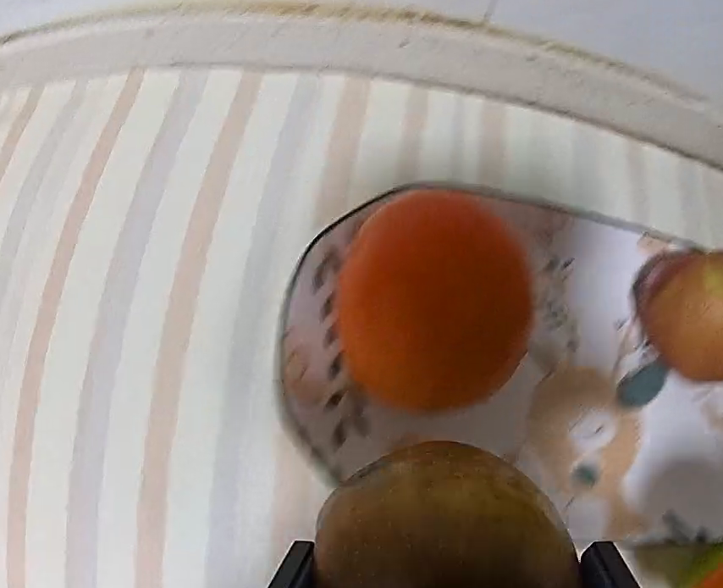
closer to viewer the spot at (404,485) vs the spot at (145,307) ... the spot at (404,485)
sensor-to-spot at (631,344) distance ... 9.4 inches
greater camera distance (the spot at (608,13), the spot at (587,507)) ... the spot at (608,13)
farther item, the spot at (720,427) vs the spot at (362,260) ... the spot at (720,427)
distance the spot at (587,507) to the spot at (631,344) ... 3.5 inches
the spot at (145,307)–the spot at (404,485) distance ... 7.3 inches
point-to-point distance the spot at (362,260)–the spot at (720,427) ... 8.3 inches
